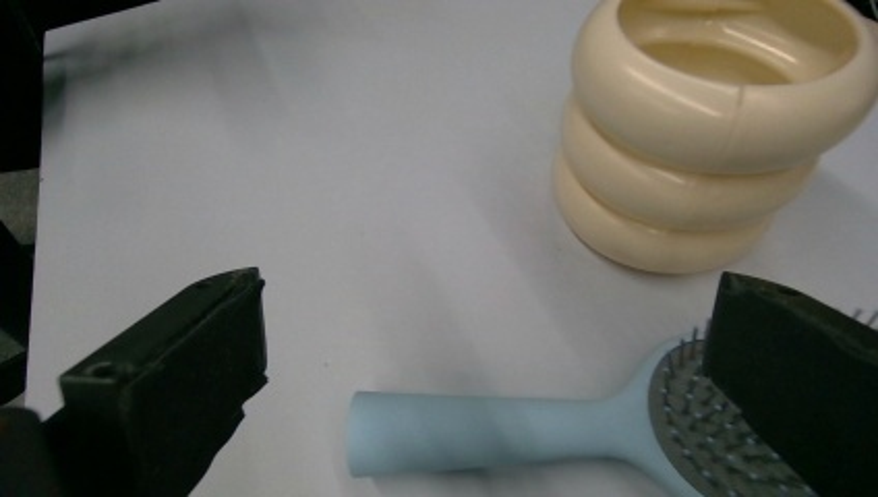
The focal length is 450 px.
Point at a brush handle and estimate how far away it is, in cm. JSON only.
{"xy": [419, 433], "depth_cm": 16.7}
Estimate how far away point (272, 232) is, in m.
0.250
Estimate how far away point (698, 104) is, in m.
0.142
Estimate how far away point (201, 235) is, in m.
0.254
